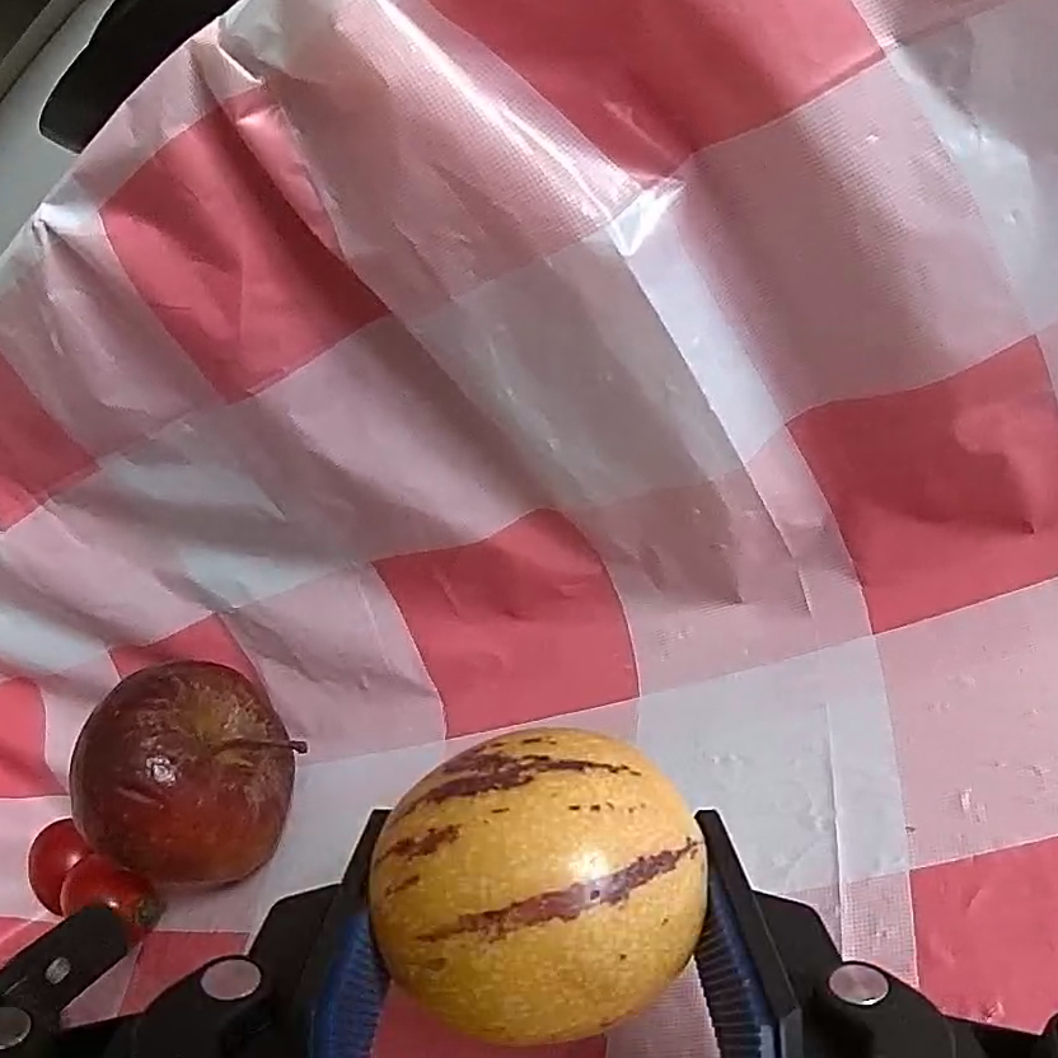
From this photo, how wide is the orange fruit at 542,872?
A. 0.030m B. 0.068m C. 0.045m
C.
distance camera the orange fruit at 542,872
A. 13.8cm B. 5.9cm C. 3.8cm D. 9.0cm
D.
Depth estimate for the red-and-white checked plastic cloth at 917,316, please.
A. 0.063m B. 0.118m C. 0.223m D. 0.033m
B.
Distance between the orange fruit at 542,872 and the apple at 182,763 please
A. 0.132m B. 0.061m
A.
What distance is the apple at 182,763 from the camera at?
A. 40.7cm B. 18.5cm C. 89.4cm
B.
